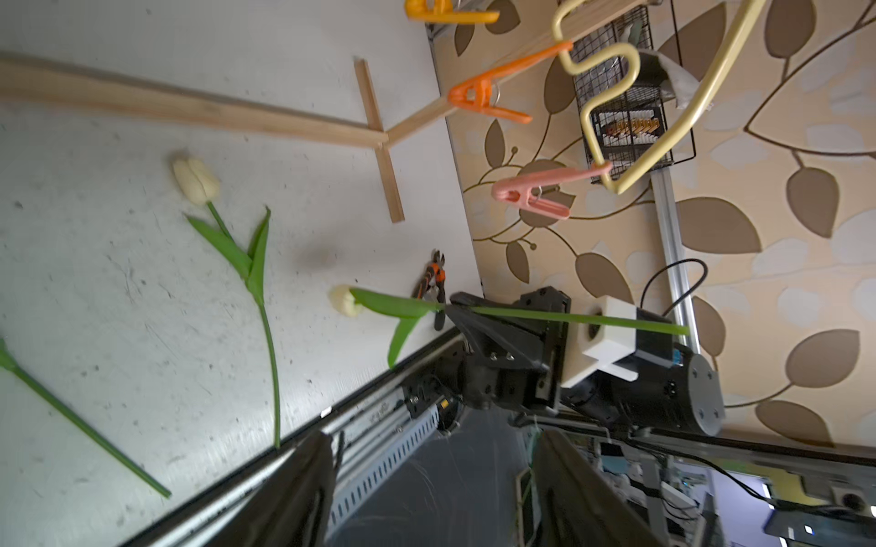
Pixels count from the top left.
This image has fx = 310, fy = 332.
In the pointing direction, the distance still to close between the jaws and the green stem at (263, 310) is 10 inches.
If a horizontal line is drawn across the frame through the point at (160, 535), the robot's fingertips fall above it.
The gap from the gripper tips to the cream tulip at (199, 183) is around 15 inches.
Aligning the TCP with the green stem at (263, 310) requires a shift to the left.
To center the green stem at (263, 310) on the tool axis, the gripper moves 8 inches left and 5 inches down.
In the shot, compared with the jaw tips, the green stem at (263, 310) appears higher.
